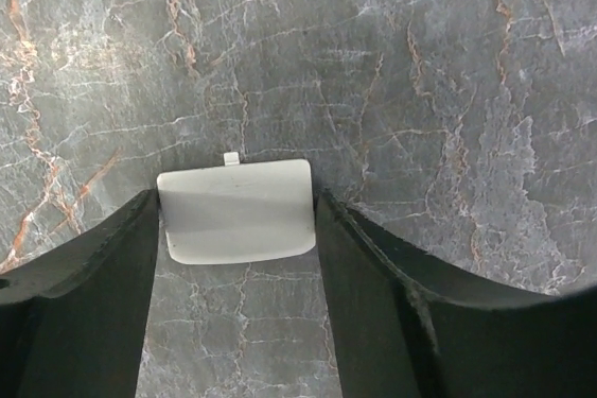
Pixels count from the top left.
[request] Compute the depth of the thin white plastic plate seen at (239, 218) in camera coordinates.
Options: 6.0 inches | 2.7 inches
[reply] 6.0 inches
